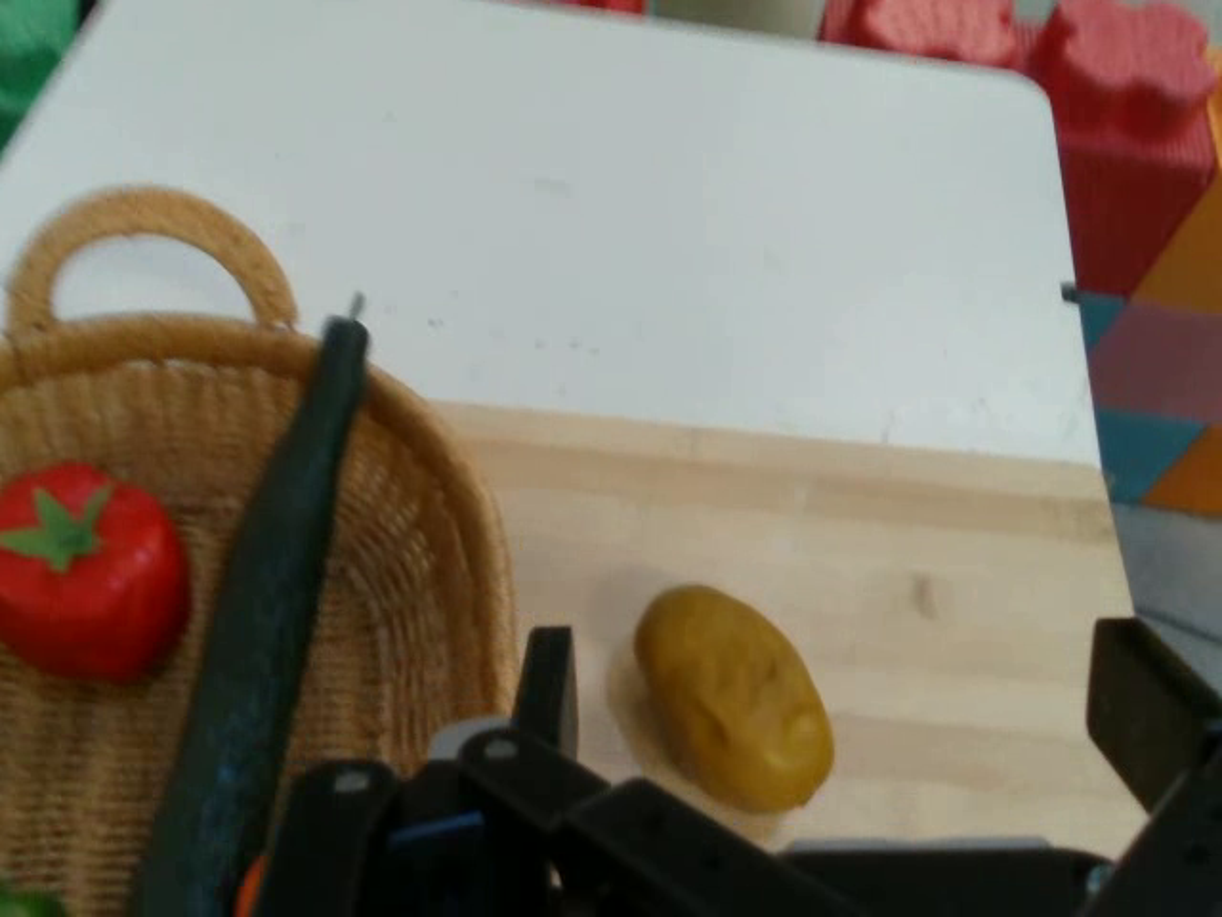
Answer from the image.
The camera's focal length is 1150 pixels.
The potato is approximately two inches in width.
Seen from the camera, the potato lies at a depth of sixteen inches.
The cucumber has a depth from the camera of fifteen inches.
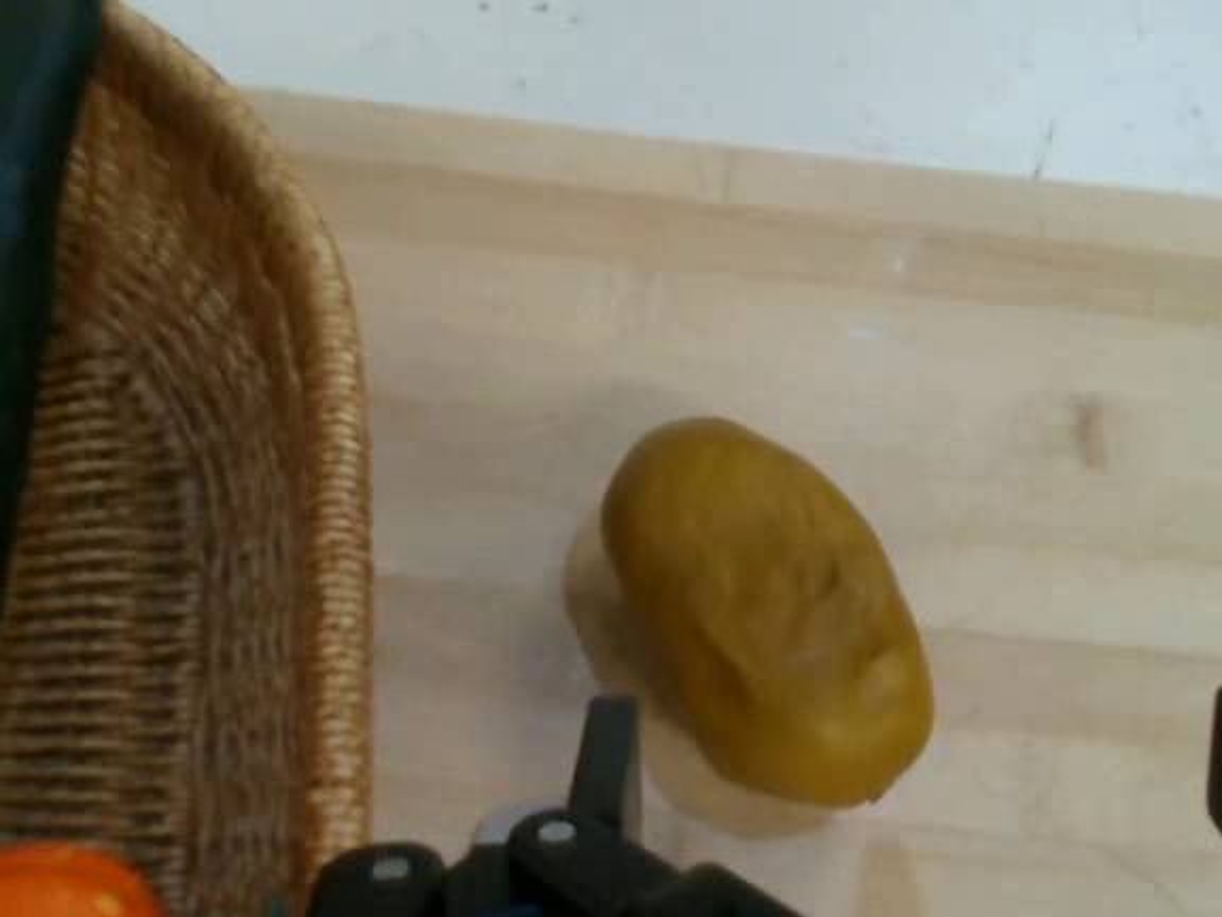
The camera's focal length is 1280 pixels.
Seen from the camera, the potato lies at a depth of ten inches.
